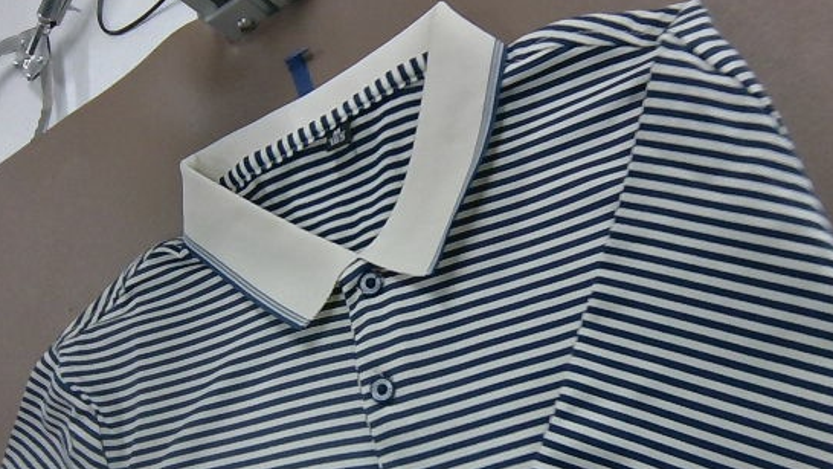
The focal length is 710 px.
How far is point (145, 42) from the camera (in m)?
0.581
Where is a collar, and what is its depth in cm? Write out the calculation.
Pixel: (287, 266)
Edge pixels: (218, 270), (493, 102)
Apparent size = √((493 - 218)² + (270 - 102)²) = 322 px
Physical size ≈ 16.1 cm
Depth = focal length · physical size / apparent size = 710 · 16.1 / 322 = 35.5 cm
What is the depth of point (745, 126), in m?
0.265
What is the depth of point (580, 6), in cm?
31.8
